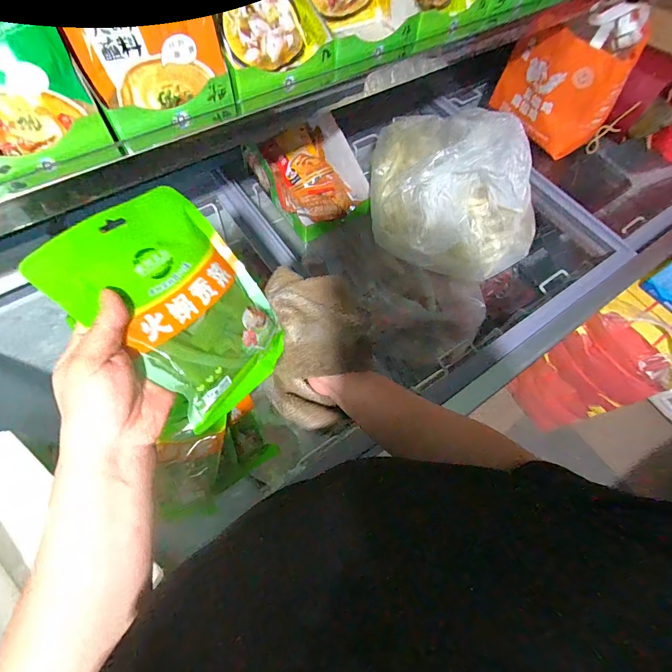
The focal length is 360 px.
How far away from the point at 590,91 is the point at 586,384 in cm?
81.6

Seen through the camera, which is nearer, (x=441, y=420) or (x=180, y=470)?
(x=441, y=420)

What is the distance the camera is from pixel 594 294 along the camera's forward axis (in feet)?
2.340

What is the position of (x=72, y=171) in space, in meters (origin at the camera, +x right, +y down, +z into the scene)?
(-0.311, -0.194, 0.429)

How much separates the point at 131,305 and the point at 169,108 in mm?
302

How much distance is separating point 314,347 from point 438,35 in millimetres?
585

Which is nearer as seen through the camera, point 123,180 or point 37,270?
point 37,270

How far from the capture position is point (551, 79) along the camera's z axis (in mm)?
813

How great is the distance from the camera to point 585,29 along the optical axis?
2.399 ft

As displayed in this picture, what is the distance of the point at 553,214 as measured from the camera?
0.902 m

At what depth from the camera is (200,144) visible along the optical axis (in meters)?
0.762

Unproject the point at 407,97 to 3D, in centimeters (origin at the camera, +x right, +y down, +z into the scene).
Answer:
(19.8, -66.1, 100.8)

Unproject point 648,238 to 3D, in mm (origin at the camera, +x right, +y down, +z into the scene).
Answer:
(694, -217, 808)

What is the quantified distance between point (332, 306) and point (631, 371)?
41.51 inches

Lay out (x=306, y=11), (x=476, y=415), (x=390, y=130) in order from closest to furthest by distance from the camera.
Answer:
(x=306, y=11)
(x=390, y=130)
(x=476, y=415)

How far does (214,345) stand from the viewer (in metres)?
0.316

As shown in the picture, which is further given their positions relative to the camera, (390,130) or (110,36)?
(390,130)

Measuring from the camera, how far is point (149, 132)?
0.451 metres

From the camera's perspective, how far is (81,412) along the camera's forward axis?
252 mm

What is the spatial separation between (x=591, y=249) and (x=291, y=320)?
0.816 meters

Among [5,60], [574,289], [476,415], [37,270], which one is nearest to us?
[37,270]

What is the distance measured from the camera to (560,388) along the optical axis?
1.267m

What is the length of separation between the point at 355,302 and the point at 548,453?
1193 mm
